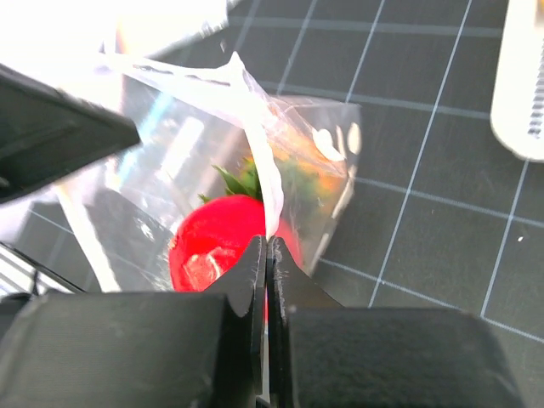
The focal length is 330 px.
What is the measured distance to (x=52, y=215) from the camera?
604 mm

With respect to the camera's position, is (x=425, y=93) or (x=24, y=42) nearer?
(x=425, y=93)

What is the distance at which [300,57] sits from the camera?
0.49m

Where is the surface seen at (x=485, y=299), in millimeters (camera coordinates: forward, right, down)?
(334, 215, 97)

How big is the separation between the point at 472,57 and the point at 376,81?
11.2cm

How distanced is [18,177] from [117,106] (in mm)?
488

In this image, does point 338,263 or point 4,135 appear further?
point 338,263

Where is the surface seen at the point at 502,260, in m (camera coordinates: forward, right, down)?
(0.336, 0.234, 0.058)

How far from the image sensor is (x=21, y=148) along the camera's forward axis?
16.2cm

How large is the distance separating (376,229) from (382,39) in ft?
0.85

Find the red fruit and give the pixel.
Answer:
[218,246]

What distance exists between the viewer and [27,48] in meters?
0.61

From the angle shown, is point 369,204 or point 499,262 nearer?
point 499,262

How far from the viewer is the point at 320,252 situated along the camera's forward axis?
0.41m

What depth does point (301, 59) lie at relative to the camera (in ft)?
1.59

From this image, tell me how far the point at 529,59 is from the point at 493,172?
0.13 meters

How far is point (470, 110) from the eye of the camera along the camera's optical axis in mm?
382

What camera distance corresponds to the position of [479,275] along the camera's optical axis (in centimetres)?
34.0
